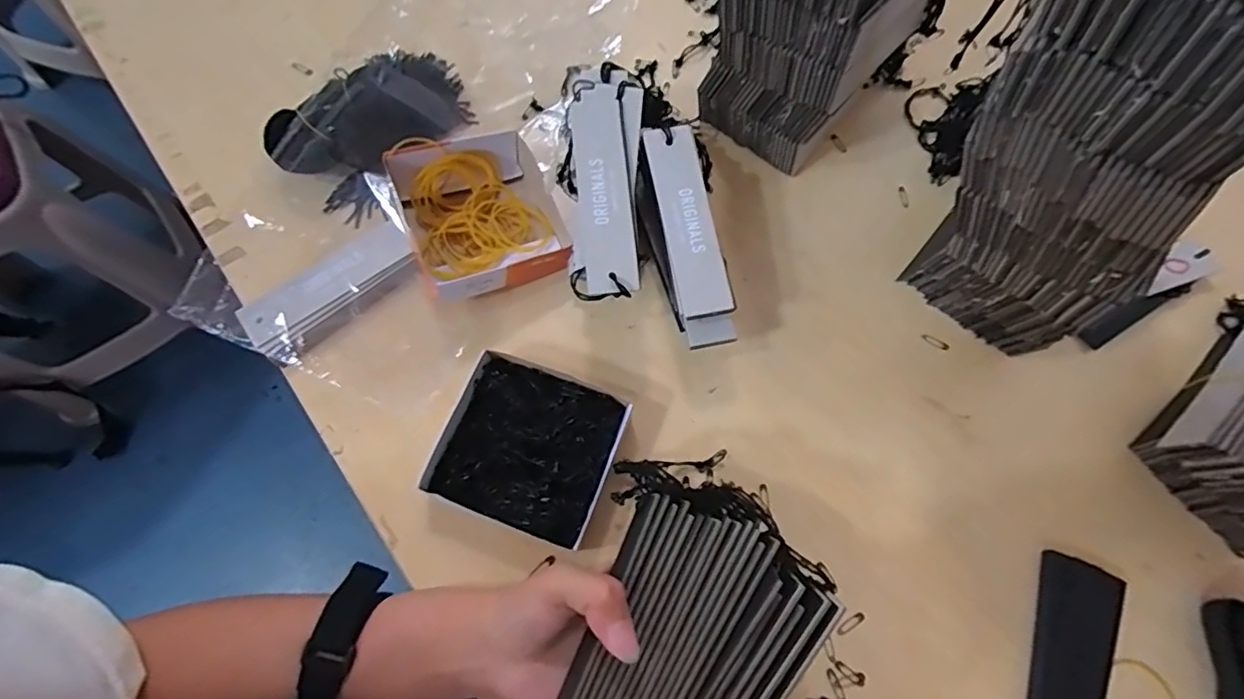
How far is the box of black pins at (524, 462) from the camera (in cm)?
36.2
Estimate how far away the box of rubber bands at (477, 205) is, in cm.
40.4
